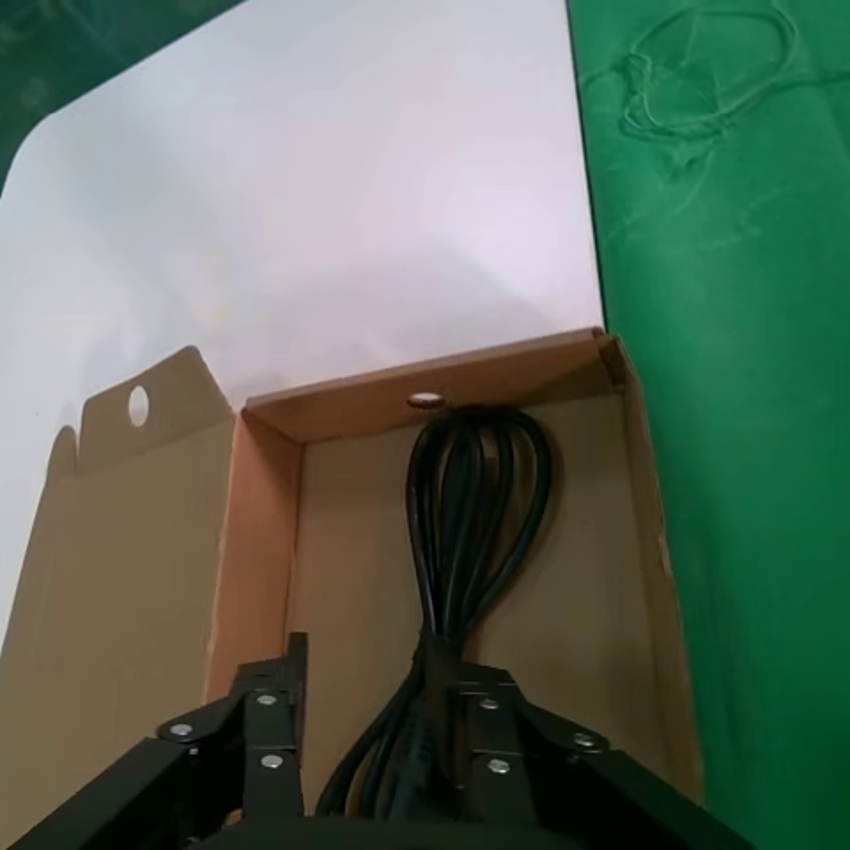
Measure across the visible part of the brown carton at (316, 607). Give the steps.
Real span: about 16.6 cm
Opposite edges: (301, 387), (328, 772)
Span in pixels = sqrt((328 - 301)^2 + (772 - 387)^2) = 386 px
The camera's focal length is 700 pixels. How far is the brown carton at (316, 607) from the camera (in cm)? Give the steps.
Depth = focal length * real span / span in pixels = 700 * 16.6 / 386 = 30.1 cm
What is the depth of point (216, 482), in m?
0.321
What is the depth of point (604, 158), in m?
0.336
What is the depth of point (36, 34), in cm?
288.0
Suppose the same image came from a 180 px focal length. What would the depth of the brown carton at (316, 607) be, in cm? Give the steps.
Depth = focal length * real span / span in pixels = 180 * 16.6 / 386 = 7.7 cm
